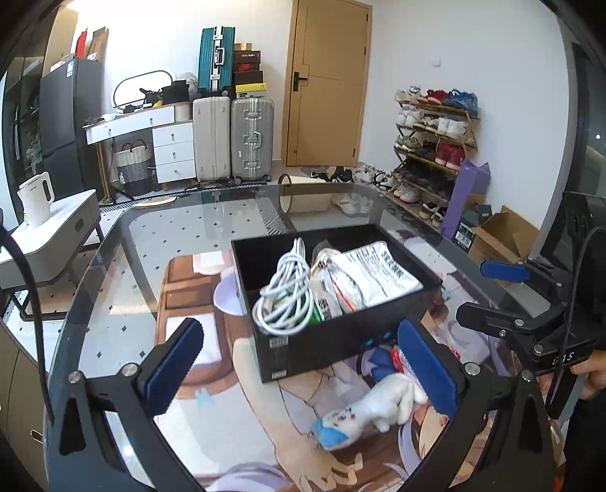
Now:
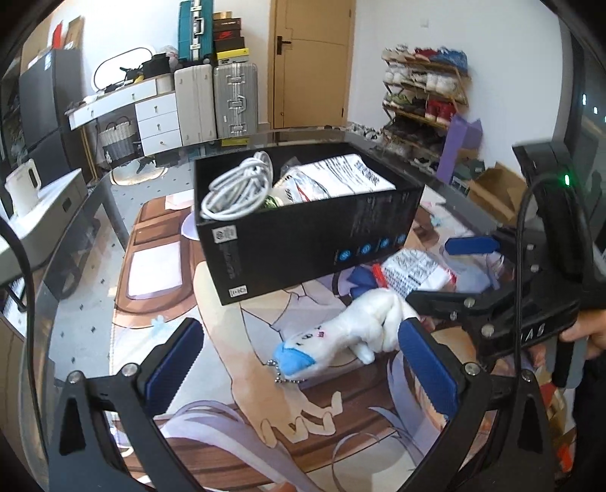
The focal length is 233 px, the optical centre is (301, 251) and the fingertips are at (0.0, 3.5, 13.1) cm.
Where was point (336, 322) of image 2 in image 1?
[363, 405]
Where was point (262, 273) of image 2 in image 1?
[300, 361]
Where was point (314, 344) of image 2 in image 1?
[347, 425]
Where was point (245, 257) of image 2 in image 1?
[291, 354]
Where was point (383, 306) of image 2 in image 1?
[400, 392]
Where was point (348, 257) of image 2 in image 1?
[371, 343]
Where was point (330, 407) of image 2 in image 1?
[353, 465]
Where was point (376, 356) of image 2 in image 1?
[391, 427]
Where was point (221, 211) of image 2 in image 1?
[276, 322]
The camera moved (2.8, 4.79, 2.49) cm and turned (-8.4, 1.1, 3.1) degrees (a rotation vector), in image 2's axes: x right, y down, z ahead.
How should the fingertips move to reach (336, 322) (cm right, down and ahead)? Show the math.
Match in image 1: (363, 405)
Lens distortion: too large to triangulate
Depth by eye ≈ 13.0 cm
Right of the camera = (x - centre x) · depth / focal length = (336 - 301) · 13.0 / 233 = 2.0 cm
Down from the camera = (y - centre y) · depth / focal length = (322 - 251) · 13.0 / 233 = 4.0 cm
Offset = (right, down, depth) - fingertips = (2.0, 4.0, 13.0) - (0.0, 3.5, 13.1) = (2.0, 0.5, -0.1) cm
Between the fingers? maybe
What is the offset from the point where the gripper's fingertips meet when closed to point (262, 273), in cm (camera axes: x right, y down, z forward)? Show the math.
Match in image 1: (300, 361)
Lens distortion: too large to triangulate
Depth by eye ≈ 15.9 cm
Right of the camera = (x - centre x) · depth / focal length = (262 - 301) · 15.9 / 233 = -2.7 cm
Down from the camera = (y - centre y) · depth / focal length = (273 - 251) · 15.9 / 233 = 1.5 cm
Offset = (right, down, depth) - fingertips = (-2.7, 1.5, 15.9) - (0.0, 3.5, 13.1) = (-2.7, -2.0, 2.8) cm
Between the fingers? no
